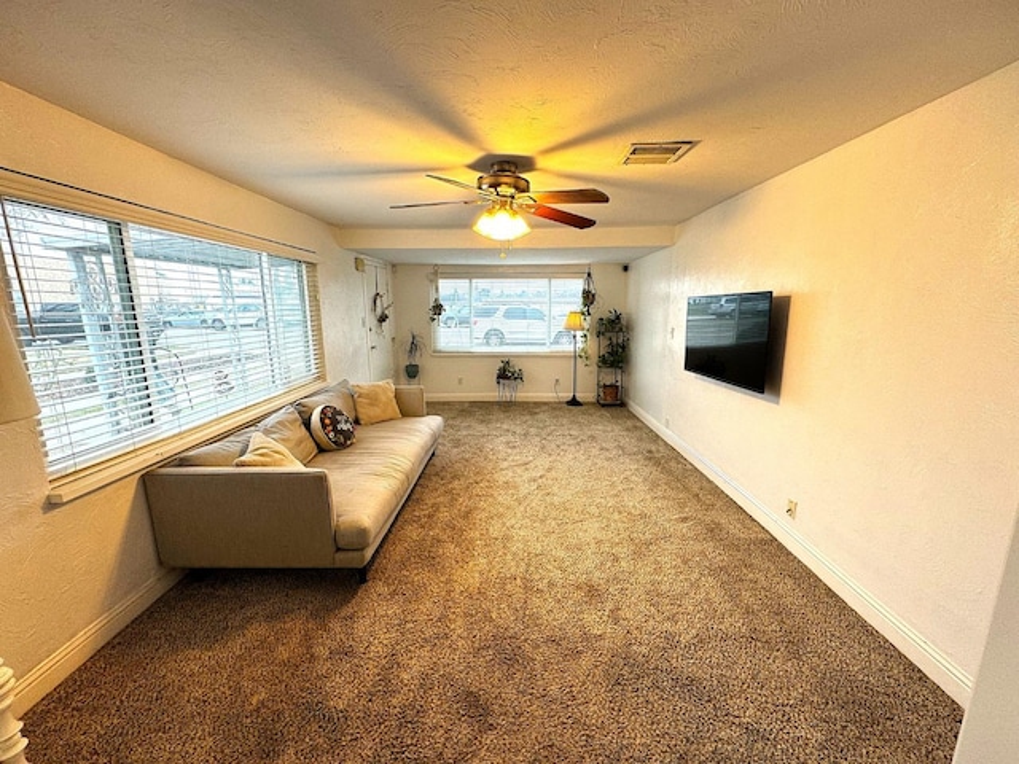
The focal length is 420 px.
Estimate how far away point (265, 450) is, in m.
2.30
